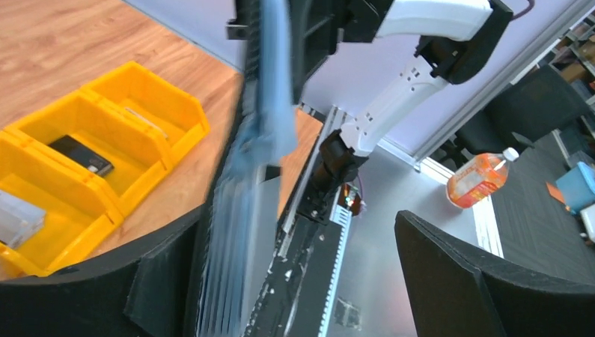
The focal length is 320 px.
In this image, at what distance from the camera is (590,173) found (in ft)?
11.077

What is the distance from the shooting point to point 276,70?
4.07 inches

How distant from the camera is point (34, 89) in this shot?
56.7 cm

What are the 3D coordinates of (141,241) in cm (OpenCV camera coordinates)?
(-4.7, 2.2, 9.8)

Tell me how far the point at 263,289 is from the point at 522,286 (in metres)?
0.503

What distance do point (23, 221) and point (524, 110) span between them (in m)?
2.661

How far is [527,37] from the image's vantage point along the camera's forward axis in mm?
678

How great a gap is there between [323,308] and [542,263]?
8.981 feet

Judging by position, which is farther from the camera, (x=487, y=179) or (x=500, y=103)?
(x=500, y=103)

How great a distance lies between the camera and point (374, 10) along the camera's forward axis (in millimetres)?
309

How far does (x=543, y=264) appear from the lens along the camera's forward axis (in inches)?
95.90

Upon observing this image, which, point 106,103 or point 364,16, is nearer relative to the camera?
point 364,16

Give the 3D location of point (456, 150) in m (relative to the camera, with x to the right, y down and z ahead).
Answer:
(1.211, -0.140, 2.414)

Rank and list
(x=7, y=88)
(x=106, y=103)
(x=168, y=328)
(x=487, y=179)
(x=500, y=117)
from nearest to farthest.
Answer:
(x=168, y=328) → (x=106, y=103) → (x=7, y=88) → (x=487, y=179) → (x=500, y=117)

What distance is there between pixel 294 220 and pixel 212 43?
58.6cm

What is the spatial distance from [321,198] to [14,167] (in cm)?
50.2

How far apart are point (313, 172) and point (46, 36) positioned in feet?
1.951

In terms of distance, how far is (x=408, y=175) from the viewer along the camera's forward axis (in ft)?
2.927

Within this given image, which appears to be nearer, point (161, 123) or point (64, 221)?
point (64, 221)

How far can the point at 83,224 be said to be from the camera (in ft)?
1.528

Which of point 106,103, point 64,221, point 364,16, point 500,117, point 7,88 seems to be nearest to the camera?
point 364,16

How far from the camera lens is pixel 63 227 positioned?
0.455m

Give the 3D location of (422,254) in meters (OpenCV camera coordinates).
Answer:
(0.043, 0.030, 0.110)
